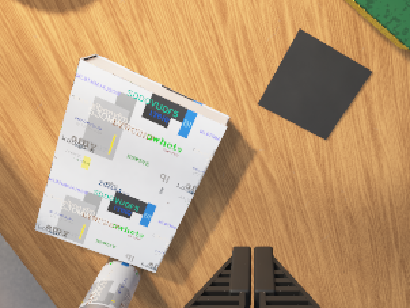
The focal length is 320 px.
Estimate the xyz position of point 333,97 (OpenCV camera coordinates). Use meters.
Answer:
(0.146, -0.065, 0.342)

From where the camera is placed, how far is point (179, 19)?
33.9 centimetres

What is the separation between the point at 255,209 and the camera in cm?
42.6

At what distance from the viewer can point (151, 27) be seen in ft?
1.14

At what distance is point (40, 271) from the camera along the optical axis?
0.53 m

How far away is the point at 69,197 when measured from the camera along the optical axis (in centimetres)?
41.7

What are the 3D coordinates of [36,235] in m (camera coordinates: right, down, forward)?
(-0.229, 0.113, 0.499)

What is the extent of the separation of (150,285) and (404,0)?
0.49 metres

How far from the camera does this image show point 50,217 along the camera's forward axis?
435mm

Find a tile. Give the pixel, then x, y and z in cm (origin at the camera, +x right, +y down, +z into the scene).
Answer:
[314, 84], at (12.3, -7.7, 34.0)

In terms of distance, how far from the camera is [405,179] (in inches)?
14.67

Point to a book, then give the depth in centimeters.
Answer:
(126, 163), 38.4 centimeters

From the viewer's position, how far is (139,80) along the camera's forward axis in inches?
14.20
